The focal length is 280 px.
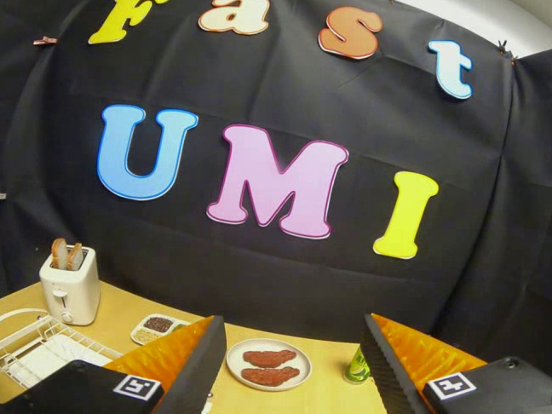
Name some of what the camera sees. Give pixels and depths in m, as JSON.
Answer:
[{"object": "divided snack tray", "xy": [156, 328], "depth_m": 0.603}, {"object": "green bottle", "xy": [357, 368], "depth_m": 0.500}, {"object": "toaster", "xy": [70, 284], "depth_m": 0.484}]

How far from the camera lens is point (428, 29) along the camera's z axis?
0.698 m

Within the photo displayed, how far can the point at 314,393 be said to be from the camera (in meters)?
0.474

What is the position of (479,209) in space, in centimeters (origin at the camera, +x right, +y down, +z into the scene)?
(71.3, 1.3, 79.8)

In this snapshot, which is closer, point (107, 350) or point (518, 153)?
point (107, 350)

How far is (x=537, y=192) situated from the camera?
62.2 cm

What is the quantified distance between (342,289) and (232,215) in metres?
0.416

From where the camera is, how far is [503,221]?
2.434ft

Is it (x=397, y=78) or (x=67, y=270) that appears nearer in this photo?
(x=67, y=270)

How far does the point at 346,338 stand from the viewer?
2.696 ft

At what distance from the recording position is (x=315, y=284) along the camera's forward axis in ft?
2.618

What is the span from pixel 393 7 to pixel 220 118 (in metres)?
0.788

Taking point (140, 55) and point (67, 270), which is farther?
point (140, 55)

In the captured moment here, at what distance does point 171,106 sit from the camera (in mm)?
733

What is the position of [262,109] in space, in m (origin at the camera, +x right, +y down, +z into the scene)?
(-0.041, -0.314, 0.741)

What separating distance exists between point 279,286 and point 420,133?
693 millimetres

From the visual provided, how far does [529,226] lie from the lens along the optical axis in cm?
63.2

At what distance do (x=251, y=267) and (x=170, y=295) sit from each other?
0.293 metres
